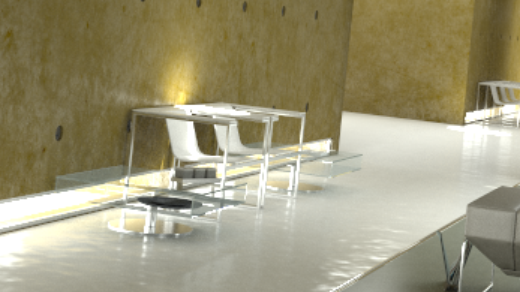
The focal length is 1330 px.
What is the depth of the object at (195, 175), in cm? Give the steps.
Edges: (172, 177), (217, 170)
True span ≈ 29.0 cm
Span in the image = √((217 - 172)² + (177 - 170)²) = 46 px
Depth = focal length · true span / span in the image = 1330 · 29.0 / 46 = 838.5 cm
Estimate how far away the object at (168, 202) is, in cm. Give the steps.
Edges: (137, 199), (192, 204)
True span ≈ 34.0 cm
Span in the image = √((192 - 137)² + (204 - 199)²) = 55 px
Depth = focal length · true span / span in the image = 1330 · 34.0 / 55 = 822.2 cm
